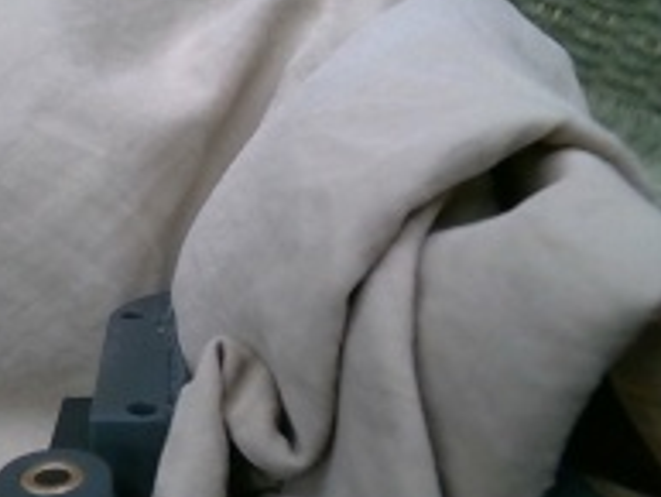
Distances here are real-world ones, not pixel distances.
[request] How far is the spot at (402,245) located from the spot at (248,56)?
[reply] That's roughly 6.9 cm.
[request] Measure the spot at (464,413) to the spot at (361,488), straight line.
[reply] Just about 1.1 cm.
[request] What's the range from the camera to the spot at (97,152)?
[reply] About 11.3 cm.
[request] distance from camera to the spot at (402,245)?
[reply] Looks like 7.0 cm.
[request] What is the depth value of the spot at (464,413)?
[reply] Around 6.5 cm.
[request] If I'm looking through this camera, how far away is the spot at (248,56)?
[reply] The camera is 12.7 cm from the spot at (248,56).
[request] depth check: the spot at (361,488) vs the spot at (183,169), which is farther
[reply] The spot at (183,169).
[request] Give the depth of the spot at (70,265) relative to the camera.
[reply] Looks like 11.1 cm.
